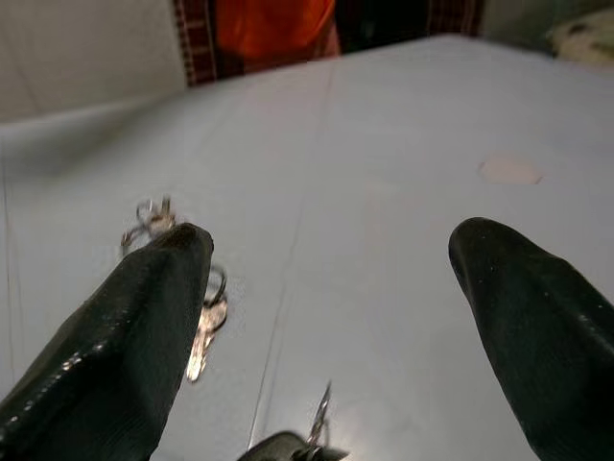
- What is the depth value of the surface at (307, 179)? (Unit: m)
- From the lens, the surface at (307, 179) is about 0.33 metres away.
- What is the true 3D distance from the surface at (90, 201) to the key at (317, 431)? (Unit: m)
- The direct distance between the surface at (90, 201) and the key at (317, 431) works out to 0.25 metres.
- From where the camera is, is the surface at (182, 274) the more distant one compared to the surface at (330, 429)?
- No
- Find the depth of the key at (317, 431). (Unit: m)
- Measured from the camera, the key at (317, 431) is 0.16 metres away.
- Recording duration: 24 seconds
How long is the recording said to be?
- The recording is said to be 24 seconds long.
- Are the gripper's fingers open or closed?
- The gripper's fingers are open, with a wide gap between them.
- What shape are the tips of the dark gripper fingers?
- The tips are rounded.
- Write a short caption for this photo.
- Gripper fingers above a pale tabletop
